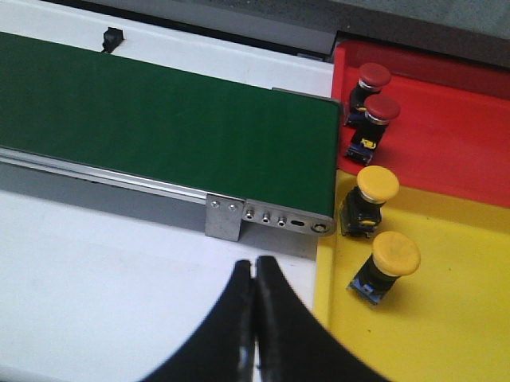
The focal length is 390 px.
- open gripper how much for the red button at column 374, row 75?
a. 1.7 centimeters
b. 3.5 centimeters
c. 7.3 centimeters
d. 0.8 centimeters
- b
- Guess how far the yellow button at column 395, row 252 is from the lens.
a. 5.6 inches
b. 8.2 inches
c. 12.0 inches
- c
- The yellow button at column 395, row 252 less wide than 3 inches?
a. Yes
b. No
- a
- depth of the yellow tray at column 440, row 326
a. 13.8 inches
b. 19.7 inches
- a
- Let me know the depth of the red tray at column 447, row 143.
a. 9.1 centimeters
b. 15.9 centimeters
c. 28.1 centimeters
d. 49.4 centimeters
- d
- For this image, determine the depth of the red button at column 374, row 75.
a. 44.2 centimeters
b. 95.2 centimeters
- a
